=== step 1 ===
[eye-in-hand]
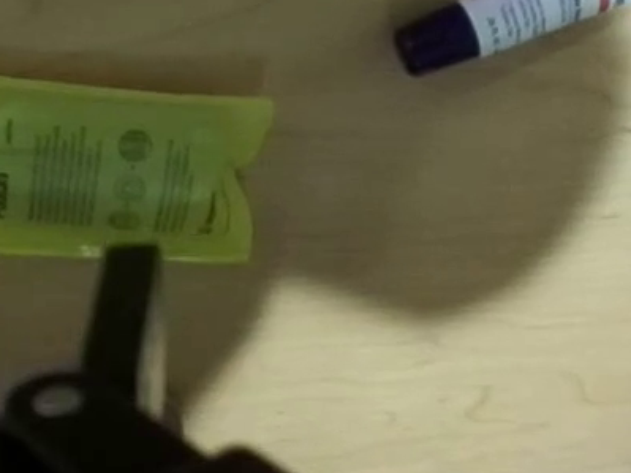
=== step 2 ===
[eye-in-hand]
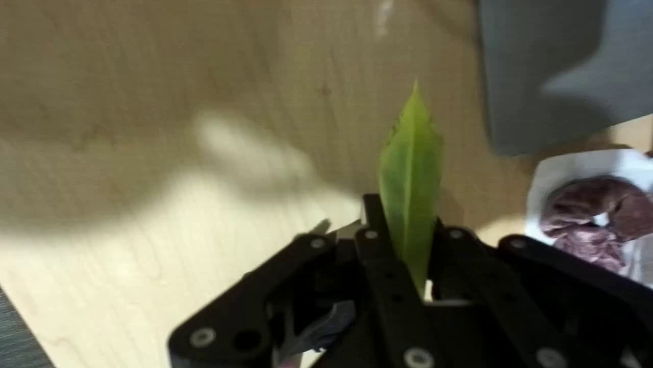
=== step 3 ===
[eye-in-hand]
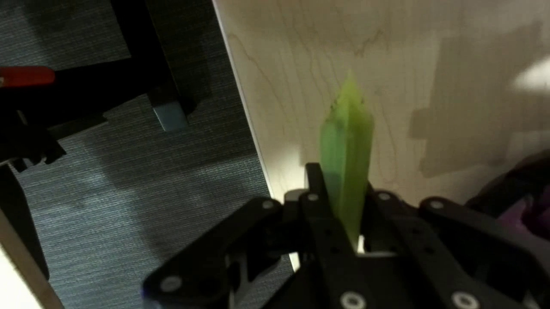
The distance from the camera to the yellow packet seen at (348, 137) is 13 centimeters.
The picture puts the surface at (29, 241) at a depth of 29 centimeters.
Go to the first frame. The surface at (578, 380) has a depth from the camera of 46 centimeters.
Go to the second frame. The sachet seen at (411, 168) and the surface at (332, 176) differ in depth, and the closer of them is the sachet seen at (411, 168).
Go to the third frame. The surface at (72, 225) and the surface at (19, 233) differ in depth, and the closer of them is the surface at (19, 233).
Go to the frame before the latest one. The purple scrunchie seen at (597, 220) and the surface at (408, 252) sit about 23 centimeters from each other.
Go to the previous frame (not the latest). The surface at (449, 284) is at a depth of 13 centimeters.
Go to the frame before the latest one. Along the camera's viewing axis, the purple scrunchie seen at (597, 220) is 28 centimeters out.
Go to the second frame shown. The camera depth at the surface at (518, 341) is 7 centimeters.
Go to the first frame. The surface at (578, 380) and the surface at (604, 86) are 13 centimeters apart.
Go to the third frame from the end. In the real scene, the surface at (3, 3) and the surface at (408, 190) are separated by 15 centimeters, point to point.
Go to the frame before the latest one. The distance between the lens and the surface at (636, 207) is 28 centimeters.
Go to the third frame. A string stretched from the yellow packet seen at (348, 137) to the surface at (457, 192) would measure 17 centimeters.
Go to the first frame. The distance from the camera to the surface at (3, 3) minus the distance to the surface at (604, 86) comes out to -7 centimeters.
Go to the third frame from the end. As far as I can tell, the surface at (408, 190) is 39 centimeters from the camera.
